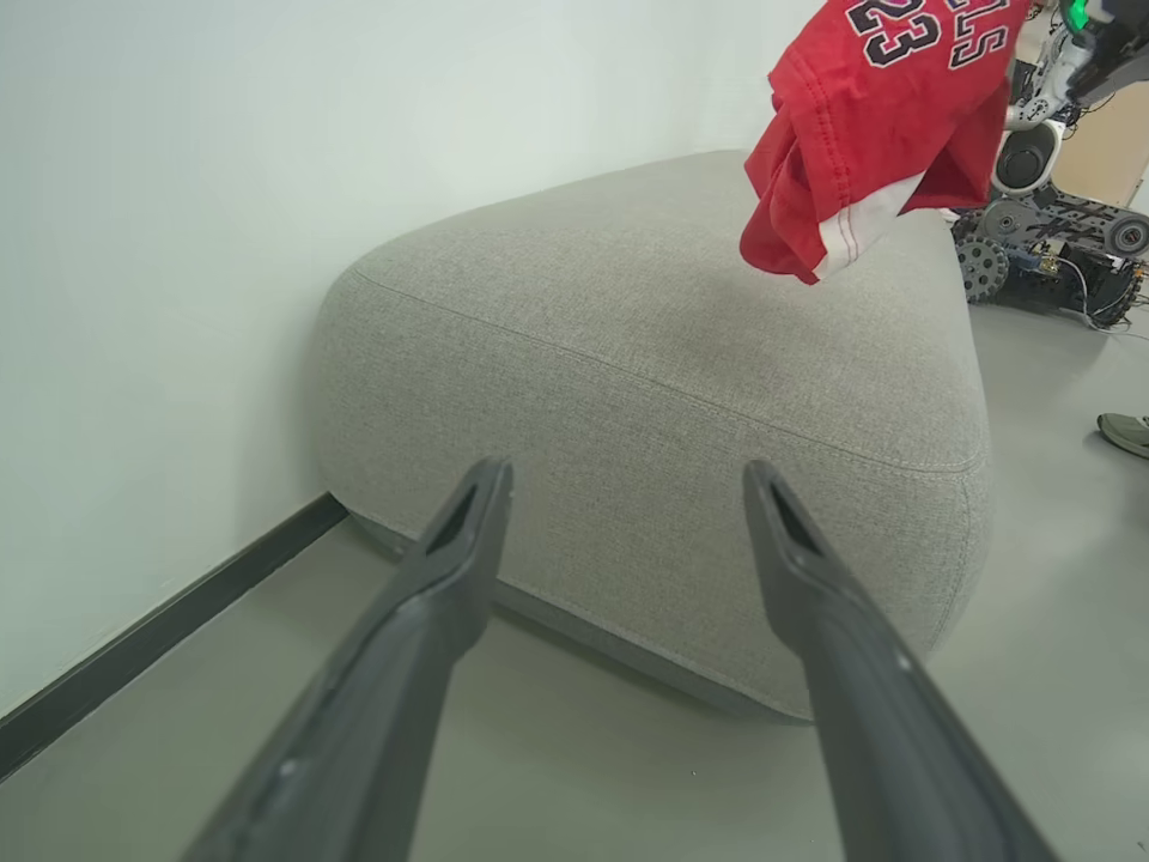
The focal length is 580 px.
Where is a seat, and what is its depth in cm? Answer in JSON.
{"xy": [666, 334], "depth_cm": 40.2}
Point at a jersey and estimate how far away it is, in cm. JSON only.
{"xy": [869, 131], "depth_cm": 25.1}
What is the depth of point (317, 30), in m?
0.403
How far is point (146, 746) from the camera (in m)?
0.427
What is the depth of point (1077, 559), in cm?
84.5
